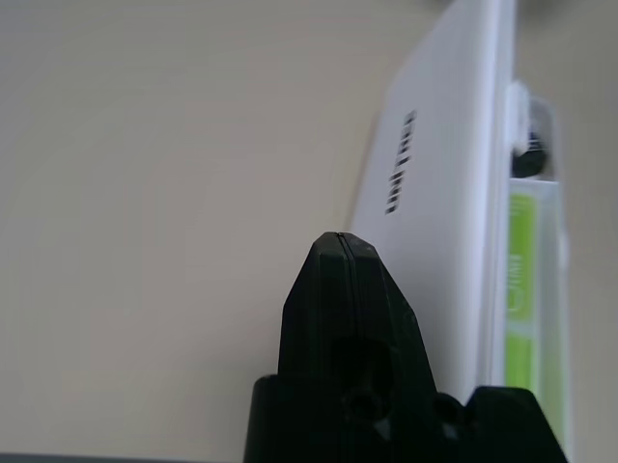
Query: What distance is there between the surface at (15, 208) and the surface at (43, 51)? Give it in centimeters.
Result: Somewhere around 22.9 centimeters.
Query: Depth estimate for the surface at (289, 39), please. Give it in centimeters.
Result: Its depth is about 31.7 centimeters.
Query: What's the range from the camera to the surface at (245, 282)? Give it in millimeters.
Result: Roughly 200 millimeters.
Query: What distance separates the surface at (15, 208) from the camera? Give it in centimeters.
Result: About 27.2 centimeters from the camera.
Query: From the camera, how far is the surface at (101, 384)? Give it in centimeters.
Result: 18.6 centimeters.
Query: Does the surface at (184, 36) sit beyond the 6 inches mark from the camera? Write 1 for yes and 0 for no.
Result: 1
